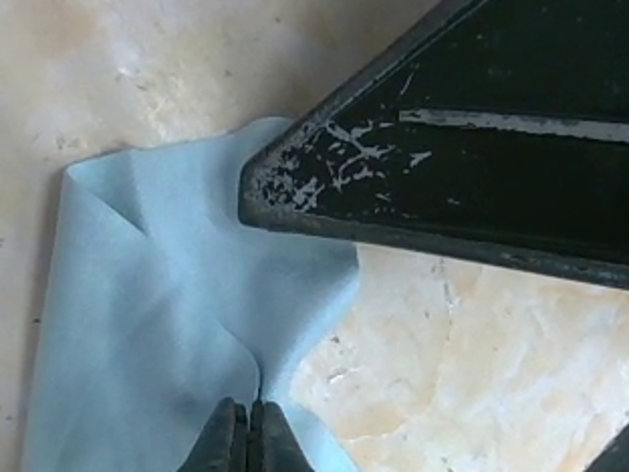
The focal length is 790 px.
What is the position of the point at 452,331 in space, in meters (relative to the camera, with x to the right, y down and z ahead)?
(0.033, 0.023, 0.193)

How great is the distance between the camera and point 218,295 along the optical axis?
162 mm

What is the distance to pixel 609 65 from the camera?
138 mm

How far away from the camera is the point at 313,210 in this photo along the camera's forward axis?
0.504 ft

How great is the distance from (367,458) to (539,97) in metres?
0.089

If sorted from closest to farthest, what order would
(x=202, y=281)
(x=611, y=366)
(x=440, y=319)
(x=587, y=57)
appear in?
(x=587, y=57), (x=202, y=281), (x=440, y=319), (x=611, y=366)

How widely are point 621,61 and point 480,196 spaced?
31 millimetres

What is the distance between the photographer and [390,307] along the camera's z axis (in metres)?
0.185

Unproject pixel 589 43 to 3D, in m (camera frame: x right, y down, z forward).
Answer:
(0.045, -0.031, 0.138)

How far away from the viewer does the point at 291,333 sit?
0.165 m

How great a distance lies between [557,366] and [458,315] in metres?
0.035

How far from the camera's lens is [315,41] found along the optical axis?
0.576 feet

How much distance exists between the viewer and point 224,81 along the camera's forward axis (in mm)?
166

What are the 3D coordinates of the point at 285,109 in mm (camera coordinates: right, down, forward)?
(-7, -27, 172)

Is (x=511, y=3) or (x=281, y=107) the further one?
(x=281, y=107)

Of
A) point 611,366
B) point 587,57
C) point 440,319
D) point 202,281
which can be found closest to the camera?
point 587,57

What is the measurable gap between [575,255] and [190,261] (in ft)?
0.238

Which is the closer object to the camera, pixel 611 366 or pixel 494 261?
pixel 494 261

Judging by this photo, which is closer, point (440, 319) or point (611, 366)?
point (440, 319)

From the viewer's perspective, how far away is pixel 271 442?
119mm

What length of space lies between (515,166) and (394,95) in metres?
0.025

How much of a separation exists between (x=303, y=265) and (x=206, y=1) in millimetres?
57

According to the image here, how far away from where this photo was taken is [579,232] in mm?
141
